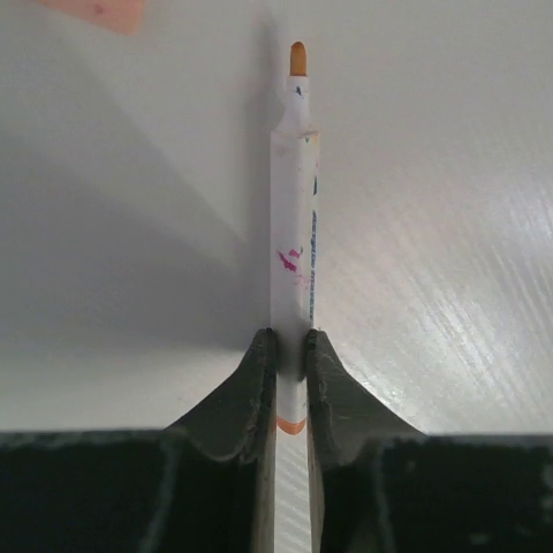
(1) How far the fingers are from the white pen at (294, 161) in inches? No need to be exact.
Solution: 2 in
